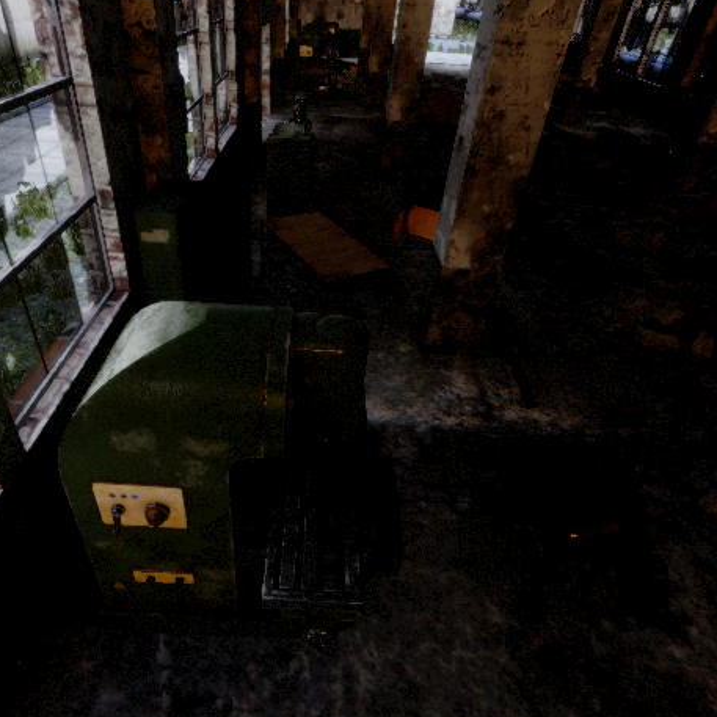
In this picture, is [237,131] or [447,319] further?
[237,131]

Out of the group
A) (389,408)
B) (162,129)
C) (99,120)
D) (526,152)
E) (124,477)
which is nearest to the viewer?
(124,477)

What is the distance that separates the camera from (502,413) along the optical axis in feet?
16.0

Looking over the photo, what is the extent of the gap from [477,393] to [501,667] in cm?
246

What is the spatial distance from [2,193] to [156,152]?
19.5ft

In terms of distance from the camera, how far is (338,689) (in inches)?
115

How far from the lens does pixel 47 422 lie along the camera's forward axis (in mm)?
2846

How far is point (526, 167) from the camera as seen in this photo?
4268 mm

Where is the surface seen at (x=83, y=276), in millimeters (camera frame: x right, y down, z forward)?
(-3550, -1066, 6145)

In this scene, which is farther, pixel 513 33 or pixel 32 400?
pixel 513 33

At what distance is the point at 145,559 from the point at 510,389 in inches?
147

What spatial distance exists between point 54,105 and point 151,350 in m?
2.32

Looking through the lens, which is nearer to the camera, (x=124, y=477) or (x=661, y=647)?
(x=124, y=477)

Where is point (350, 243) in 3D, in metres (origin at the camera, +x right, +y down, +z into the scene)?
(-0.11, -1.31, 5.59)

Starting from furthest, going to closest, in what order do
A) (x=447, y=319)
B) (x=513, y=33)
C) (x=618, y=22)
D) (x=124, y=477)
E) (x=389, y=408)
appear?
1. (x=618, y=22)
2. (x=447, y=319)
3. (x=389, y=408)
4. (x=513, y=33)
5. (x=124, y=477)

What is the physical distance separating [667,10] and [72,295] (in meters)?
19.9

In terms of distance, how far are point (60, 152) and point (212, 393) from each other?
1059cm

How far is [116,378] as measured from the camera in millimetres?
1942

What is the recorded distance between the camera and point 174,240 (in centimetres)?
373

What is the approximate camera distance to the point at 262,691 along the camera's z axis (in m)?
2.85

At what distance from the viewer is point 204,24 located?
5905 mm

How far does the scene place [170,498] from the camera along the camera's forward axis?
2309 millimetres

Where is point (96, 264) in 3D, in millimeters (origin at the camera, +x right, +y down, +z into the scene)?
(-2109, -765, 3828)
